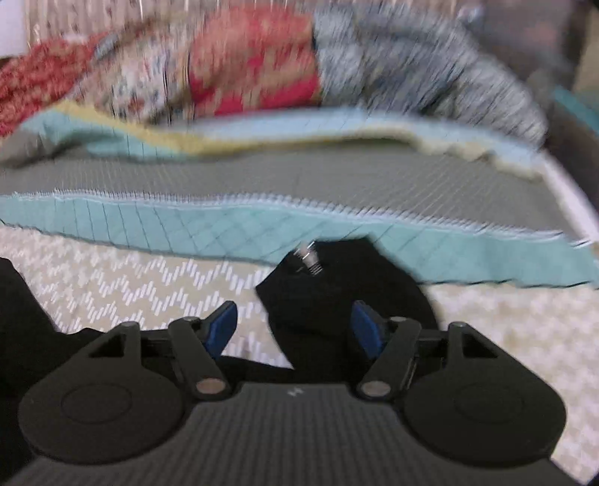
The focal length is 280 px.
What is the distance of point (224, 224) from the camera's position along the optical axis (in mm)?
339

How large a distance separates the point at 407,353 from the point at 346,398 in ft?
0.084

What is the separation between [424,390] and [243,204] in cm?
33.2

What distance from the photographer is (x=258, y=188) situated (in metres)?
0.378

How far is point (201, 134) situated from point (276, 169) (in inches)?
6.46

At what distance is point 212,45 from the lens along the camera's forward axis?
0.425 meters

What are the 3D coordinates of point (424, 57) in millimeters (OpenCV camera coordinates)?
(263, -375, 426)

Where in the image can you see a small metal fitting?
[309, 258]

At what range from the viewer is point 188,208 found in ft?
1.193

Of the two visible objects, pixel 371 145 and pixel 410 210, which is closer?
pixel 410 210

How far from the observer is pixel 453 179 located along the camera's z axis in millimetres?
387

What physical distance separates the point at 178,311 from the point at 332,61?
46.1 centimetres

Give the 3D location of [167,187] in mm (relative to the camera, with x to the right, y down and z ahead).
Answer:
(-194, -86, 393)

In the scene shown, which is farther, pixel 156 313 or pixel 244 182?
pixel 244 182

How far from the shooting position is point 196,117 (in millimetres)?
432

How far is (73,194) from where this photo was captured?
0.393m

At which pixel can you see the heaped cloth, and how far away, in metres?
(253,62), 0.403 metres

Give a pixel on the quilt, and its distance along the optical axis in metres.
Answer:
[261,178], 0.389 metres

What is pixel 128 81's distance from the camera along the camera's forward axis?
43.5 centimetres

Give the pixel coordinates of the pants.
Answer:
(337, 294)
